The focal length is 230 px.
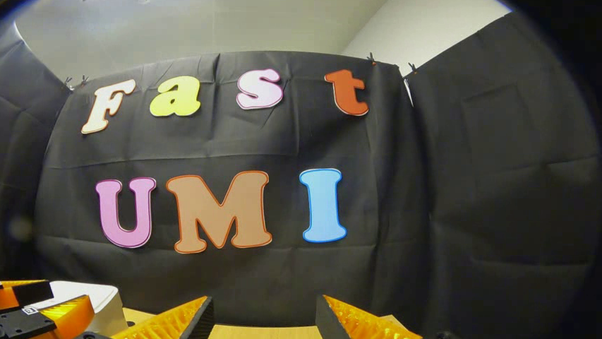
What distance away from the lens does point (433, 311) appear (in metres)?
0.621

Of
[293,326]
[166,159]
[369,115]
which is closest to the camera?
[293,326]

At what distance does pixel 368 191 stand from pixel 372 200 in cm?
3.7

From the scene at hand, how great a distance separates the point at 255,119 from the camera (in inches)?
33.13

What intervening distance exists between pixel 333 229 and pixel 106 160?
0.926m

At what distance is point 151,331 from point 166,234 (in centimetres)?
71.0

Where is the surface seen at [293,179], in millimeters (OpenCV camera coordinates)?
(-22, 34, 769)

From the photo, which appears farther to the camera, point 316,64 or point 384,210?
point 316,64

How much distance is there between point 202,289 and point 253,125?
0.675m

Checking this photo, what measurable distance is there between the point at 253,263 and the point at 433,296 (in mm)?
697

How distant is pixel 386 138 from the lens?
863 millimetres

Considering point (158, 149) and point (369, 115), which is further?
point (369, 115)

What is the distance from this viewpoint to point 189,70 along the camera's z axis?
931 millimetres

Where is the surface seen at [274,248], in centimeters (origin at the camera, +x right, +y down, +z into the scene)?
(-7.7, 27.7, 68.2)

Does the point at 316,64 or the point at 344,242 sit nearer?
the point at 344,242

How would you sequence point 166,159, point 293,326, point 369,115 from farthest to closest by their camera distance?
point 369,115 → point 166,159 → point 293,326

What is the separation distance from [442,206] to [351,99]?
59.8 centimetres

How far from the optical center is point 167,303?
0.575 meters

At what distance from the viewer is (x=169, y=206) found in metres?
0.679

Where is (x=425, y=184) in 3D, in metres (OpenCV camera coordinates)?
(0.486, 0.041, 0.820)

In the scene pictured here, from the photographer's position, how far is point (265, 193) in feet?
2.414

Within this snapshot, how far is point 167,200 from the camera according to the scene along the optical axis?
685 millimetres

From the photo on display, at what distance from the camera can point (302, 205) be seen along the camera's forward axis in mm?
740
